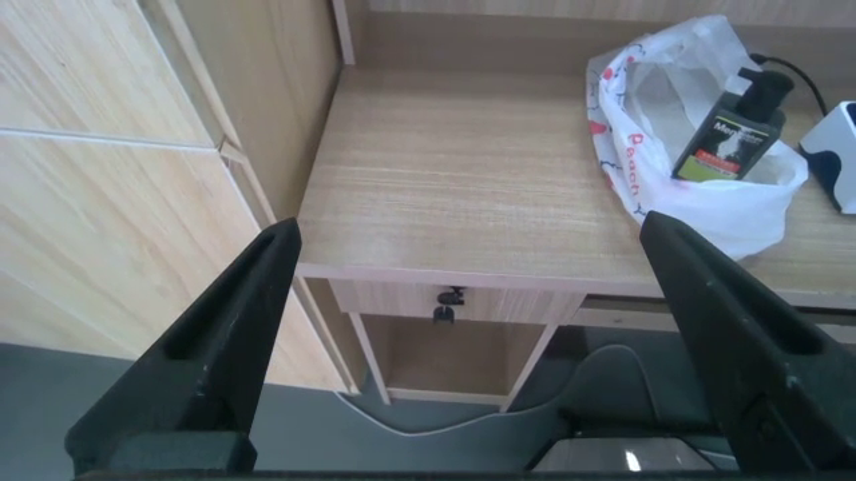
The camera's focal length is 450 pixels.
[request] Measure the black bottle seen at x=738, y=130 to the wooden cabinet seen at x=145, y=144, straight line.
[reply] 548 millimetres
